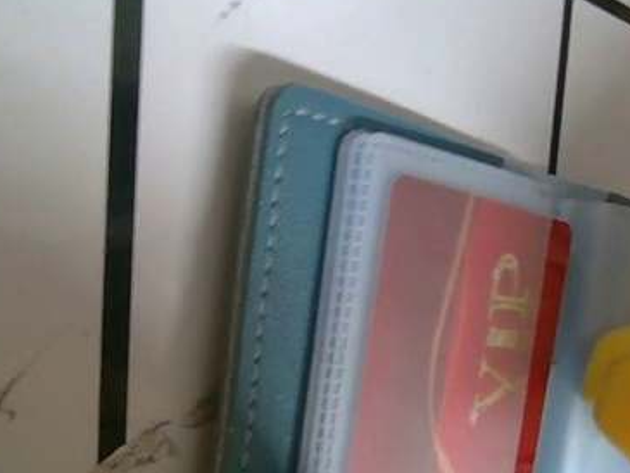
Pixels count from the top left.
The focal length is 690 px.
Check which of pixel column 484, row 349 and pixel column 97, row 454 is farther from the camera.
pixel column 484, row 349
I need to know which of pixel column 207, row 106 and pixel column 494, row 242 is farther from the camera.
pixel column 494, row 242
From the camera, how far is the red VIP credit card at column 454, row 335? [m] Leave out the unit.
0.108
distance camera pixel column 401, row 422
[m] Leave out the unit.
0.102
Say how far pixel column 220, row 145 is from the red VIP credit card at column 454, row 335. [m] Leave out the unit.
0.048
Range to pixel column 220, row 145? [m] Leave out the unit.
0.092
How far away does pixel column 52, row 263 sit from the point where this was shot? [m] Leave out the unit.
0.077
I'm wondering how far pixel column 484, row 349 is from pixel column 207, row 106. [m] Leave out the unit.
0.060
